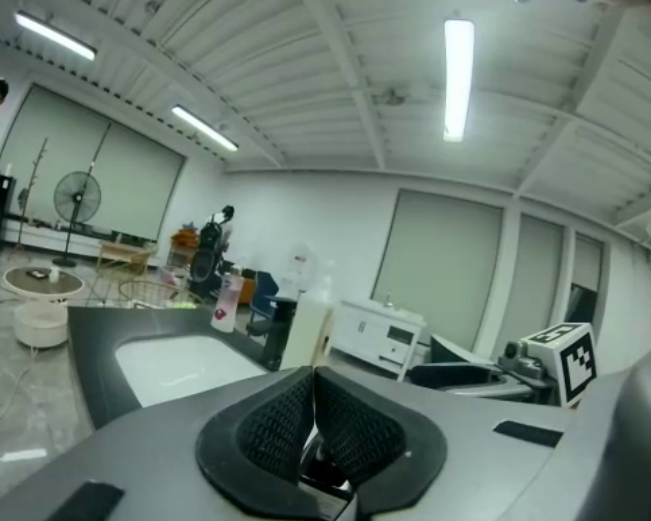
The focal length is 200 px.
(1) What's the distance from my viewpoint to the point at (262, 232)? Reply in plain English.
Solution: Roughly 3.77 meters.
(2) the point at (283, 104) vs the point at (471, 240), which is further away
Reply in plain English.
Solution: The farther one is the point at (471, 240).
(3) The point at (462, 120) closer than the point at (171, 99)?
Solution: Yes
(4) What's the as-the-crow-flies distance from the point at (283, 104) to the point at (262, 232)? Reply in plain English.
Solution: Just about 2.23 meters.
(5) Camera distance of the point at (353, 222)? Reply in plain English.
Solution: 3.26 meters from the camera.
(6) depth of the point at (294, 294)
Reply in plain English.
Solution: 2.91 meters.
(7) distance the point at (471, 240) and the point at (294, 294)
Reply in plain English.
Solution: They're about 2.70 meters apart.
